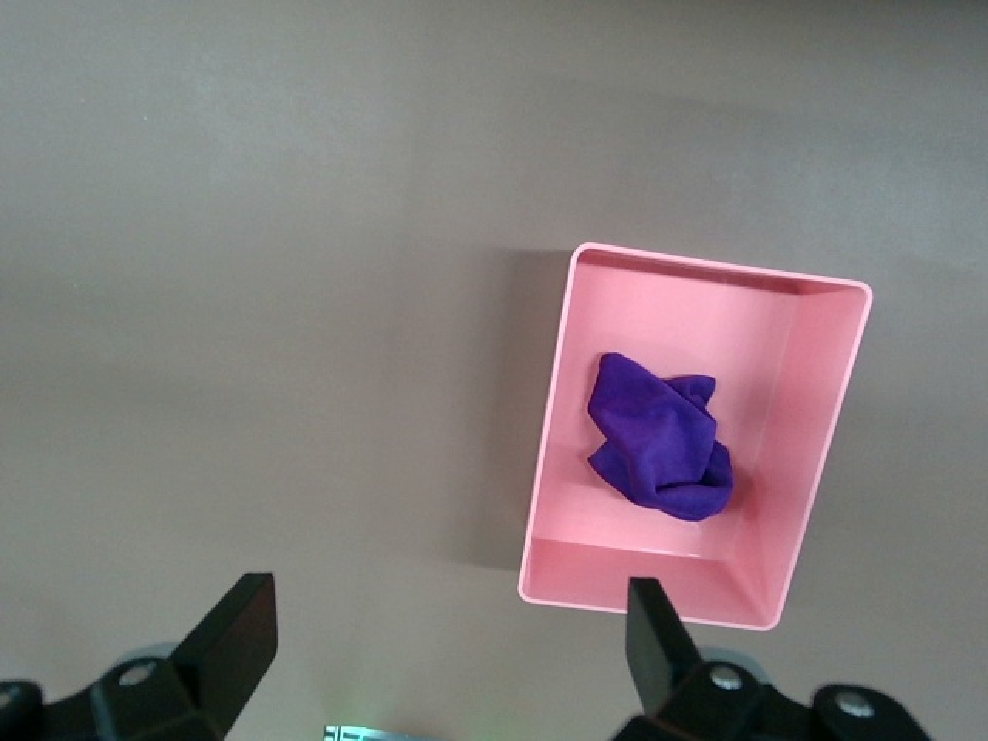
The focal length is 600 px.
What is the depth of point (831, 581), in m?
0.643
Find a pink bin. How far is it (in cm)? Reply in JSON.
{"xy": [826, 386], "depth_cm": 50.5}
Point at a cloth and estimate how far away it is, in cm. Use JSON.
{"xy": [661, 439], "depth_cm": 56.1}
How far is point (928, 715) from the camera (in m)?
0.681
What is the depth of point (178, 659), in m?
0.114
